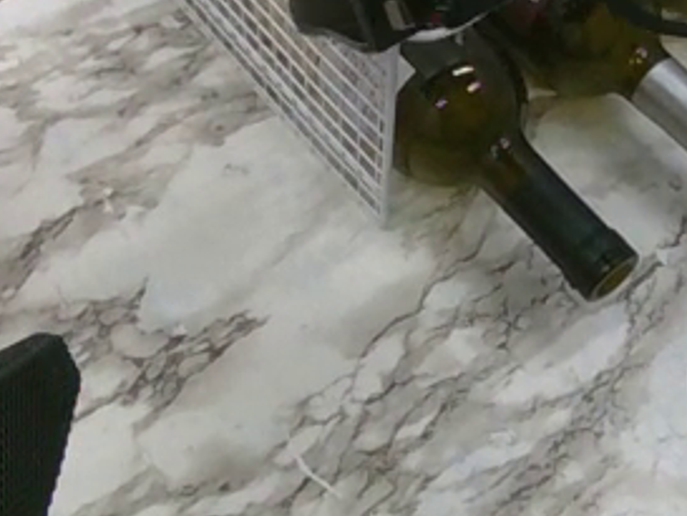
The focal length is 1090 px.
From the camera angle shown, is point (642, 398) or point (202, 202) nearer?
point (642, 398)

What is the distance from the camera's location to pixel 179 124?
547 mm

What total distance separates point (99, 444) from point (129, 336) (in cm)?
5.0

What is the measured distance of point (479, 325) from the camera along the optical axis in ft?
1.606

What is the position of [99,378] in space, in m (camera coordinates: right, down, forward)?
(-0.103, 0.051, 0.478)

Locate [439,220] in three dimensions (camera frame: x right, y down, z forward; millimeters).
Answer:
(47, -18, 518)

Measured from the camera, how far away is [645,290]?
0.498 m

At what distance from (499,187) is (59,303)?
0.660 ft

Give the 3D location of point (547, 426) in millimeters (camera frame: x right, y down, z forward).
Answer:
(88, 72, 465)

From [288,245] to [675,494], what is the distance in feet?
0.670

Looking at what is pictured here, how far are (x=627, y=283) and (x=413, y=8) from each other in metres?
0.239

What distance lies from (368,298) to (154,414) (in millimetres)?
106

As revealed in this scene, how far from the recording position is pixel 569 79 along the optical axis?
50.5 centimetres

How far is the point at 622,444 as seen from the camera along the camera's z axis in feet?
1.508

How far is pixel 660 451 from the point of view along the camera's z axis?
1.501ft

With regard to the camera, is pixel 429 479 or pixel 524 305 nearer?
pixel 429 479

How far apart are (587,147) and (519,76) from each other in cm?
7.7

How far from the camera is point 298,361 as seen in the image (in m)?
0.481

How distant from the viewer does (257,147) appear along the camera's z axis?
540 millimetres

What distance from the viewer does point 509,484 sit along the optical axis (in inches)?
17.78
